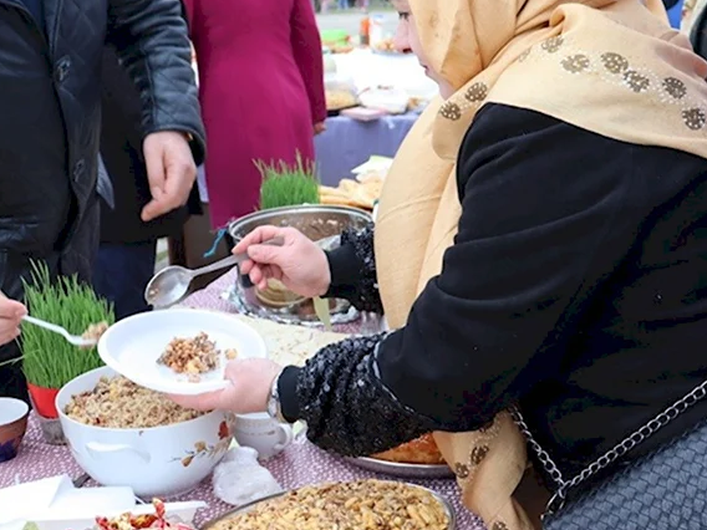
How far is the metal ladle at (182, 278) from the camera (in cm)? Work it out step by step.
Opposite edges: (152, 309), (275, 238)
Real size ≈ 29.3 cm
Apparent size = √((275 − 152)² + (309 − 238)²) = 142 px
Focal length ≈ 1010 px
Distance from the camera = focal length × real size ÷ apparent size = 1010 × 29.3 ÷ 142 = 208.4 cm
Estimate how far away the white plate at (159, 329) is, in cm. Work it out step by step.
Opposite edges: (96, 350), (267, 350)
Real size ≈ 30.0 cm
Apparent size = 267 − 96 = 171 px
Distance from the camera = focal length × real size ÷ apparent size = 1010 × 30.0 ÷ 171 = 177.2 cm
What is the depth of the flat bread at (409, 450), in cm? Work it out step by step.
Opposite edges: (373, 458), (433, 435)
Real size ≈ 10.1 cm
Apparent size = √((433 − 373)² + (458 − 435)²) = 64 px
Distance from the camera = focal length × real size ÷ apparent size = 1010 × 10.1 ÷ 64 = 159.4 cm
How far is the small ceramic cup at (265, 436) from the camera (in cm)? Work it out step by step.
Opposite edges: (233, 435), (292, 435)
Real size ≈ 9.7 cm
Apparent size = 292 − 233 = 59 px
Distance from the camera = focal length × real size ÷ apparent size = 1010 × 9.7 ÷ 59 = 166.1 cm
